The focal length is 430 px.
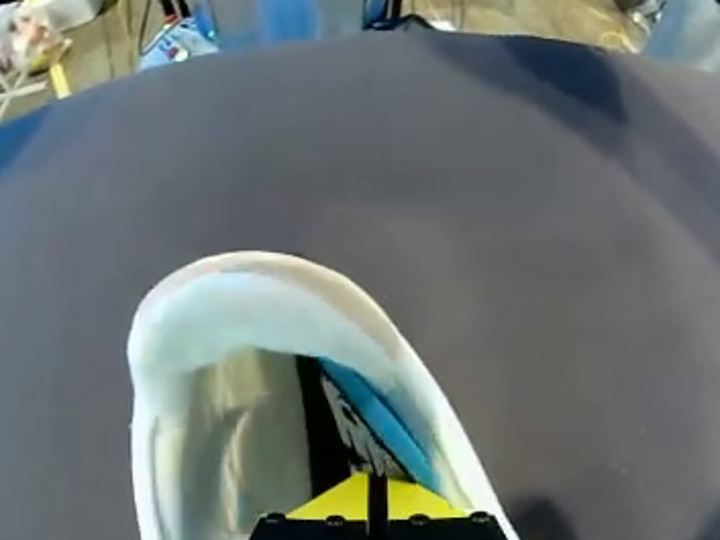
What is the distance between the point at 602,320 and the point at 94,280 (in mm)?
263

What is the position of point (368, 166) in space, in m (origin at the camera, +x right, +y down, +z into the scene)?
(0.004, -0.055, 0.224)

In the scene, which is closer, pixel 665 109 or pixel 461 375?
pixel 461 375

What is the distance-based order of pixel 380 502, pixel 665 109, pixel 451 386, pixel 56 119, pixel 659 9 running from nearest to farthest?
pixel 380 502
pixel 451 386
pixel 56 119
pixel 665 109
pixel 659 9

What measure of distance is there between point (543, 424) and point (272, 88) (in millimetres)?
239

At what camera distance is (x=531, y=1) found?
160.4cm

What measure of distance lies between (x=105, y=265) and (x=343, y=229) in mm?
127

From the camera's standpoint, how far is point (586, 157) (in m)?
0.236

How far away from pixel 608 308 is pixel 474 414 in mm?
94

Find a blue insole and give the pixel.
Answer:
[368,416]

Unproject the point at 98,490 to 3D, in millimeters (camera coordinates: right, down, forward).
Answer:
(-123, 98, 153)

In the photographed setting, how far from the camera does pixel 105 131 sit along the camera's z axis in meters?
0.234

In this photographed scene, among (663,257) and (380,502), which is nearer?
(380,502)

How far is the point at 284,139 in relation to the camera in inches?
9.07

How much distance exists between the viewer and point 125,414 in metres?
0.169

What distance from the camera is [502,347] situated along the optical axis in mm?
187

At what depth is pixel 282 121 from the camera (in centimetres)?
23.6

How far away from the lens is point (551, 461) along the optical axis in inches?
6.55
